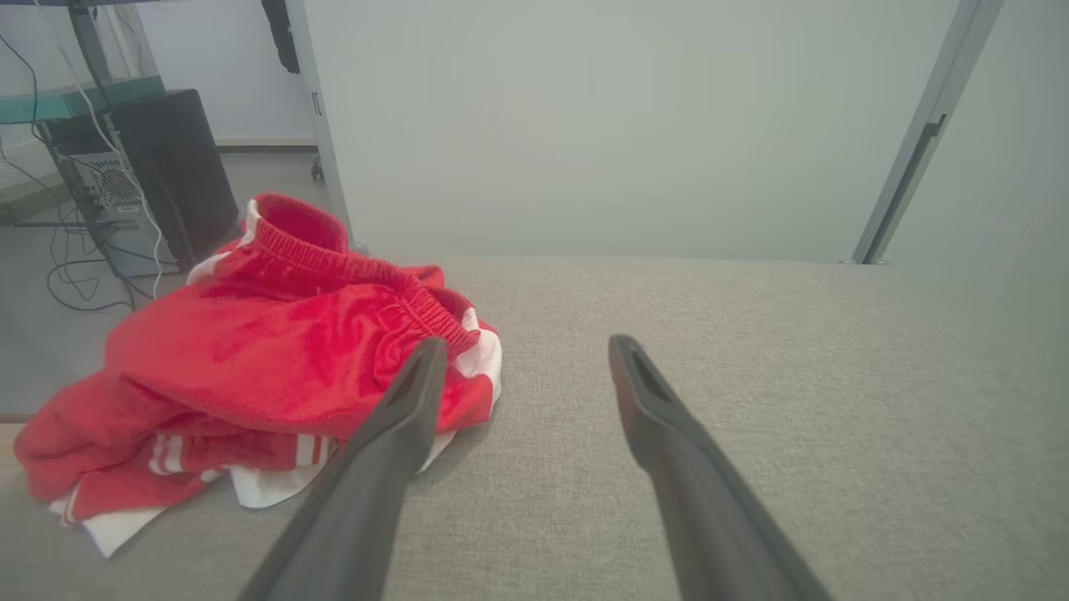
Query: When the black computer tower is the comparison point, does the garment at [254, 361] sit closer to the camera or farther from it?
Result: Closer.
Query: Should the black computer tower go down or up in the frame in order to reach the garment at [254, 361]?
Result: Down.
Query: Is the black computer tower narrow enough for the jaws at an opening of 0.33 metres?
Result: No.
